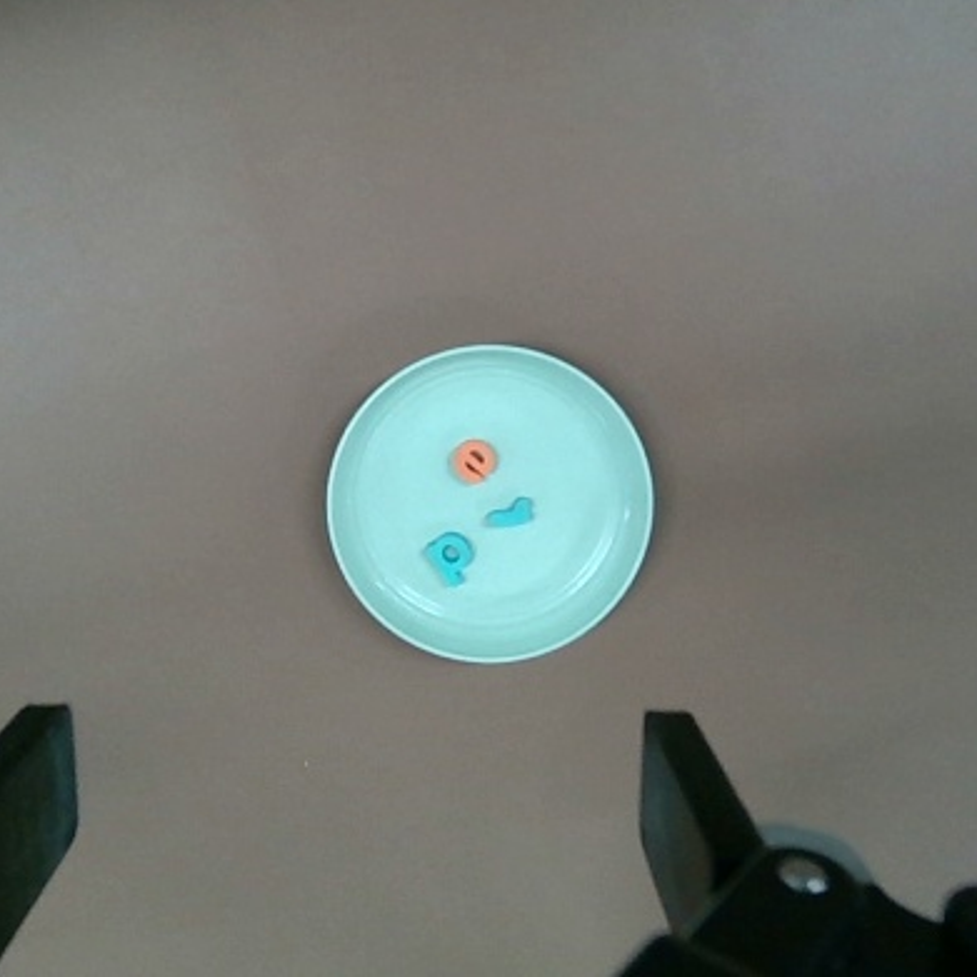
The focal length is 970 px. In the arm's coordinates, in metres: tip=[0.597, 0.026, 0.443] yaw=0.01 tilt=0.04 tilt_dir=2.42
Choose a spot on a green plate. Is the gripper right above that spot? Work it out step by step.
Green plate: at (588, 428)
Where the gripper would land: (428, 414)
Offset right in the picture ~ 0.099 m
Offset up in the picture ~ -0.009 m
Picture right, in the arm's axes = (cos(yaw), sin(yaw)) = (cos(0.01), sin(0.01)) = (1.000, 0.010)
Picture up, in the arm's axes = (-sin(yaw), cos(yaw)) = (-0.010, 1.000)
Move = offset right * picture right + offset up * picture up = 0.099 * (1.000, 0.010) + (-0.009) * (-0.010, 1.000) = (0.099, -0.008) m
Goal = tip + move = (0.597, 0.026) + (0.099, -0.008) = (0.696, 0.018) m
Length of the move = sqrt(0.099**2 + (-0.008)**2) = 0.099 m
Lined up (within 0.02 m)? 0.099 >= 0.02, so no
